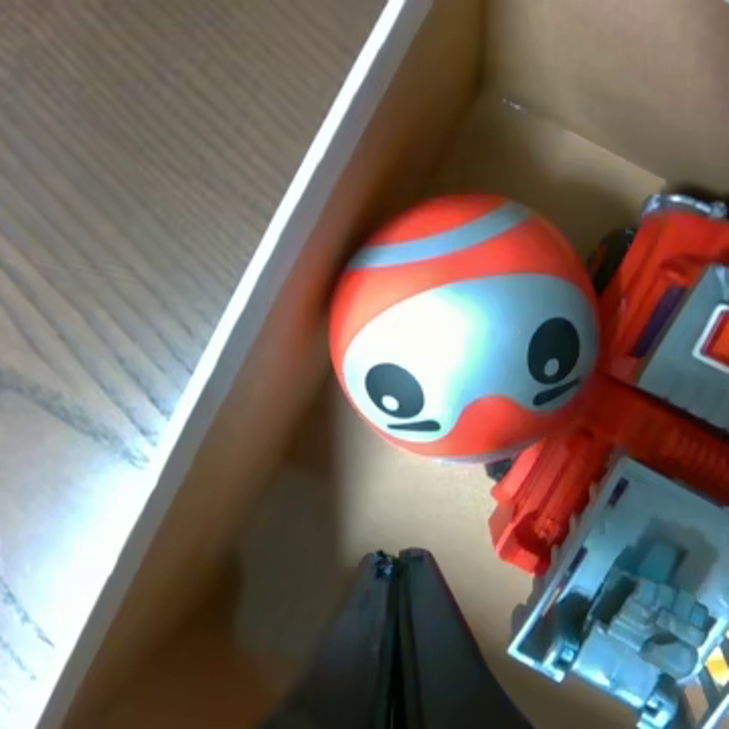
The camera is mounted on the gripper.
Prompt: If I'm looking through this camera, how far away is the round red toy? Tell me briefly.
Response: Close to 11.5cm.

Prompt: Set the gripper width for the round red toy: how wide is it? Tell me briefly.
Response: Something like 5.1cm.

